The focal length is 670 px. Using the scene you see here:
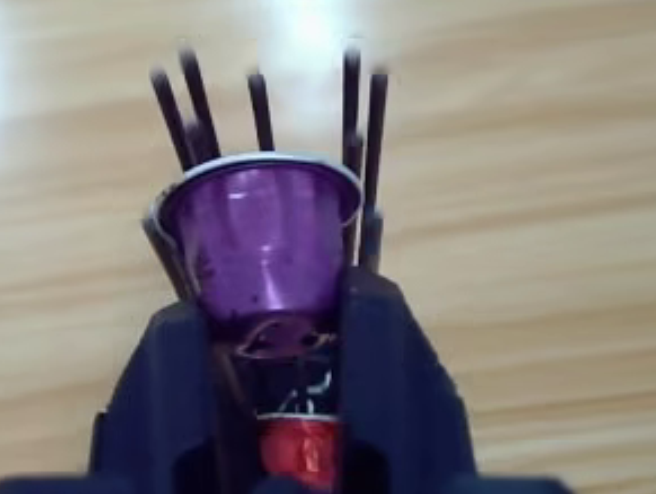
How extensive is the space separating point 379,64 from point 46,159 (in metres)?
0.199

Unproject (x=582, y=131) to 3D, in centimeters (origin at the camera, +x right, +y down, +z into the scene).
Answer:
(13.9, -6.2, 38.8)

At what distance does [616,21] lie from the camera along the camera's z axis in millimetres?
427

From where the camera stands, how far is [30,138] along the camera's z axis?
1.243 ft

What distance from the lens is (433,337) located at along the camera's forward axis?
328mm

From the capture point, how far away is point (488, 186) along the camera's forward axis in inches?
14.59

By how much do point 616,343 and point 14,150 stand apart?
1.097 feet

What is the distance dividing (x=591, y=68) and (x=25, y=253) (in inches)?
13.08

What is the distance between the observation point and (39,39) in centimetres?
41.4

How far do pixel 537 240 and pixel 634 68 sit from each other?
0.130 m

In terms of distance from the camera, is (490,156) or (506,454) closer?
(506,454)

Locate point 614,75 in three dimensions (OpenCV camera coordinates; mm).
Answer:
(162, -96, 408)

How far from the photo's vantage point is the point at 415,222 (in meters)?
0.359

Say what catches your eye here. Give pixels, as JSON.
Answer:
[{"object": "red capsule", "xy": [303, 447]}, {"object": "purple capsule", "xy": [258, 228]}]

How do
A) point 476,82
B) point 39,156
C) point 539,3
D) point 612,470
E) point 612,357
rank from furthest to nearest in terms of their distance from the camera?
point 539,3, point 476,82, point 39,156, point 612,357, point 612,470

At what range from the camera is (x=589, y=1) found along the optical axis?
43.5 cm

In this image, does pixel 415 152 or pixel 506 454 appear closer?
pixel 506 454

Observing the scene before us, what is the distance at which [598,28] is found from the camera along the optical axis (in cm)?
42.4
